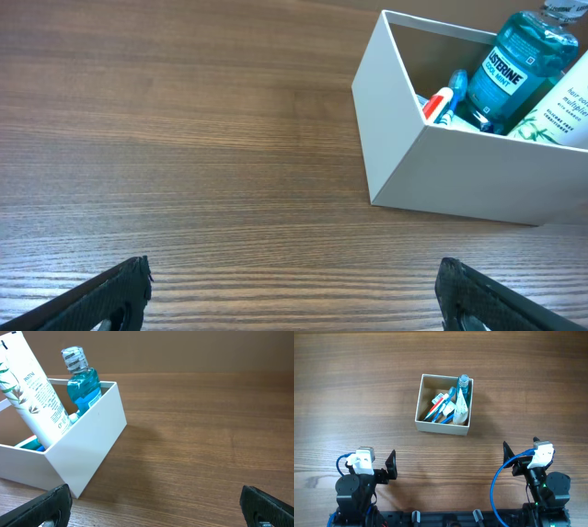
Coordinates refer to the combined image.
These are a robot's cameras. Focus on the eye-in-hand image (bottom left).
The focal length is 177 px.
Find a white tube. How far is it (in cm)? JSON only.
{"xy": [34, 391], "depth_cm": 19.7}
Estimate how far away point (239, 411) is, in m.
0.41
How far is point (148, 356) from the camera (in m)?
0.58
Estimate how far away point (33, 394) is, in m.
0.20
